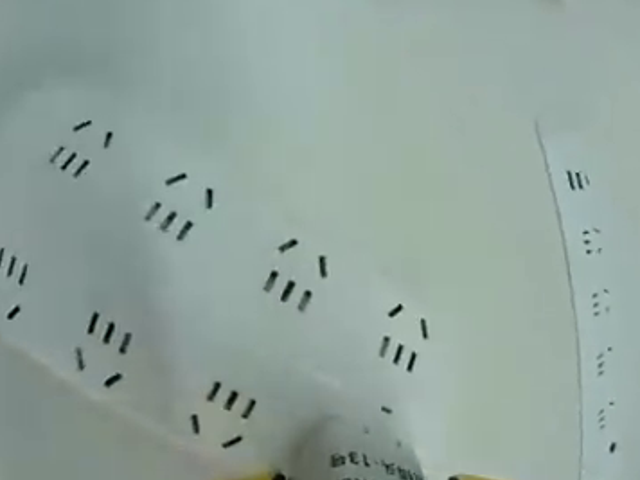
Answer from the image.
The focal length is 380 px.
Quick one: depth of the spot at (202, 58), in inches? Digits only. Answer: 6.2
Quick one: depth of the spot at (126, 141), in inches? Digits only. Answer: 5.6
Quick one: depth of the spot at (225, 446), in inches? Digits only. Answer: 5.3
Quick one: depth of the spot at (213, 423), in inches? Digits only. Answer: 5.3
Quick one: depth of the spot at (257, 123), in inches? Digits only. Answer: 6.3
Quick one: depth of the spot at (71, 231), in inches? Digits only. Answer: 5.2
